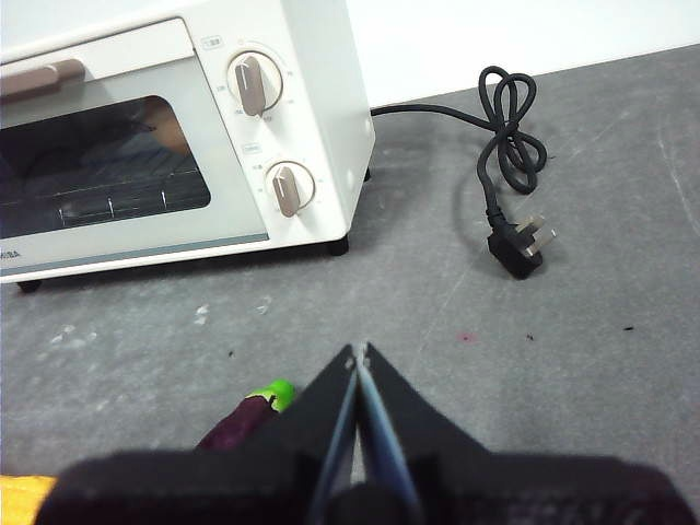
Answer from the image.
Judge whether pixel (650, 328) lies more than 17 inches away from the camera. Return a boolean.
False
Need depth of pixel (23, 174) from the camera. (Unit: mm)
It's about 388 millimetres away.
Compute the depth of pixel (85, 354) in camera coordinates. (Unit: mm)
That's 372 millimetres.
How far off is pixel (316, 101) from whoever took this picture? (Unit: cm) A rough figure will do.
The camera is 33 centimetres from pixel (316, 101).
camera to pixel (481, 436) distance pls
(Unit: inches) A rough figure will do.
It's roughly 9 inches from the lens.
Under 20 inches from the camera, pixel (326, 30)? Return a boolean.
True
